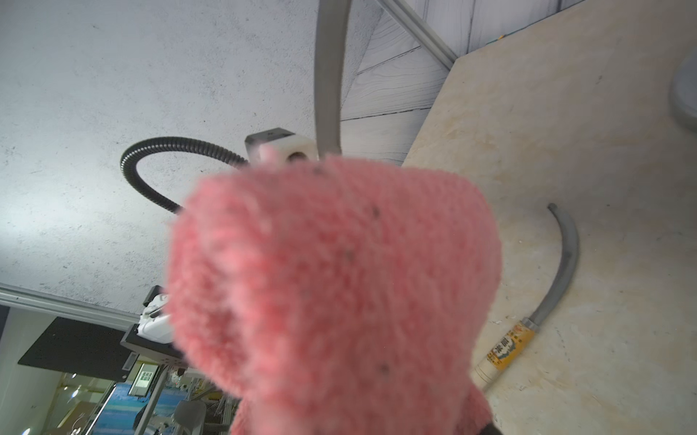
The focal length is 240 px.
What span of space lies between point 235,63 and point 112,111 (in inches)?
10.62

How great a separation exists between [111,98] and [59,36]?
109 millimetres

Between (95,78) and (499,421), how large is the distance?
0.875 meters

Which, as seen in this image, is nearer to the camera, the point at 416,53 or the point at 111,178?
the point at 111,178

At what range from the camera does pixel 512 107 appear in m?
0.454

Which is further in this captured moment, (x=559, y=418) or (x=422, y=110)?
(x=422, y=110)

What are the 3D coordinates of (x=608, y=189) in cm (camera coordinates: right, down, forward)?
(31.4, -4.7, 29.0)

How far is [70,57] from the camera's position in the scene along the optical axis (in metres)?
0.470

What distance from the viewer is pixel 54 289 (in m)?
0.572

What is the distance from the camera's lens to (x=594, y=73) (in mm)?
352

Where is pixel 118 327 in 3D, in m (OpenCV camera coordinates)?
(-0.575, 0.229, 0.621)

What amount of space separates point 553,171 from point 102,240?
2.955 ft

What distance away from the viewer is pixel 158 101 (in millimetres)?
532

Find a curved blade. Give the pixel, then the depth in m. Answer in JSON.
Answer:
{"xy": [566, 263], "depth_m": 0.294}

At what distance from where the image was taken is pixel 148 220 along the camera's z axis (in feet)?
1.934

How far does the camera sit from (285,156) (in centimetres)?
14.5

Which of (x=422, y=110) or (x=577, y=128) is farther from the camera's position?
(x=422, y=110)

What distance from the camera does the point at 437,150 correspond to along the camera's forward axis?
592mm
